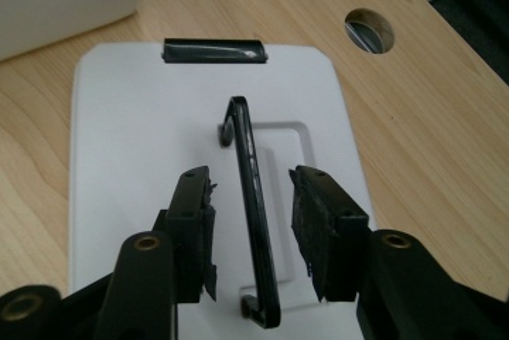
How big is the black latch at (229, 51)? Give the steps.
Real size ≈ 6.9 cm
Opposite edges: (163, 51), (265, 51)
Size in the image = 265 - 163 = 102 px
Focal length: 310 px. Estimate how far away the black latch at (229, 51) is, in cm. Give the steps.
Distance = focal length * real size / size in the image = 310 * 6.9 / 102 = 21.0 cm
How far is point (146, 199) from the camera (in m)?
0.168
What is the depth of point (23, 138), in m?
0.190
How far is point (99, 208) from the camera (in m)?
0.162
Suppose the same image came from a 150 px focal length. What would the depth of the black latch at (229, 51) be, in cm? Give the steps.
Distance = focal length * real size / size in the image = 150 * 6.9 / 102 = 10.1 cm
